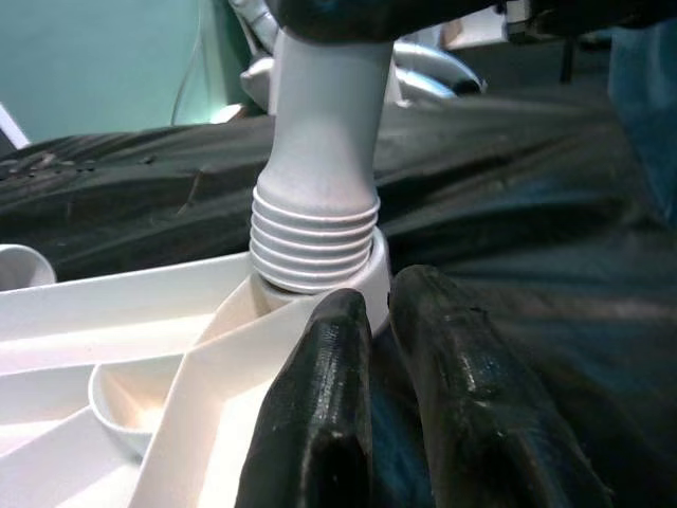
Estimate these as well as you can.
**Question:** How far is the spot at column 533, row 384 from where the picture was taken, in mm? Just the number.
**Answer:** 62

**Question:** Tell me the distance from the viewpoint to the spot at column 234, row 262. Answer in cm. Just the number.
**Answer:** 22

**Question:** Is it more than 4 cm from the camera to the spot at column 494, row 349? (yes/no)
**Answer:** Yes.

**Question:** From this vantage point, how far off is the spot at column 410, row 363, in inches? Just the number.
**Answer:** 3

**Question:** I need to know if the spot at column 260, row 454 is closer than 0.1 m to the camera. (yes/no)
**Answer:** Yes.

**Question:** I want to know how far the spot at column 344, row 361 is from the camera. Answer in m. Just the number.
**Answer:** 0.07

